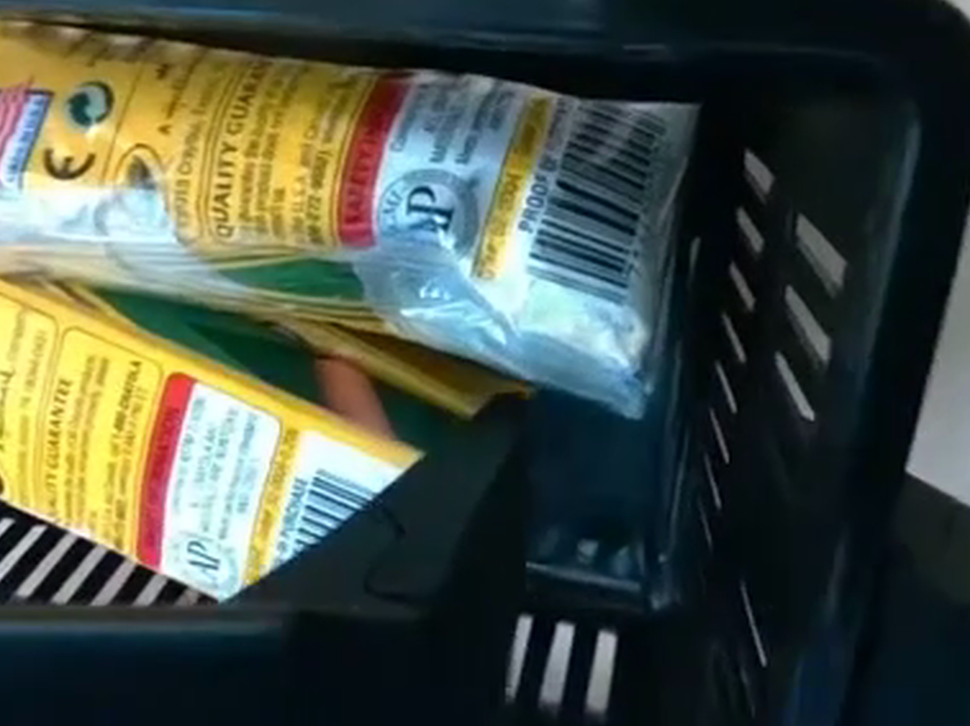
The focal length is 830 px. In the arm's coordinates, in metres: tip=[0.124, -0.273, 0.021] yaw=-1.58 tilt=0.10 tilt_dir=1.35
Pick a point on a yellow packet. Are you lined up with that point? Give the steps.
Yellow packet: at (121, 437)
Spot straight below the gripper: (630, 405)
Offset right in the picture ≈ -0.064 m
Offset up in the picture ≈ 0.003 m
Picture right, in the arm's axes = (cos(yaw), sin(yaw)) = (cos(-1.58), sin(-1.58)) = (-0.009, -1.000)
Picture up, in the arm's axes = (-sin(yaw), cos(yaw)) = (1.000, -0.009)
Move = offset right · picture right + offset up · picture up = -0.064 · (-0.009, -1.000) + 0.003 · (1.000, -0.009) = (0.004, 0.064) m
Target = tip + move = (0.124, -0.273) + (0.004, 0.064) = (0.128, -0.209) m
Distance to move = √(0.004² + 0.064²) = 0.064 m
Lined up (within 0.02 m)? 0.064 ≥ 0.02, so no
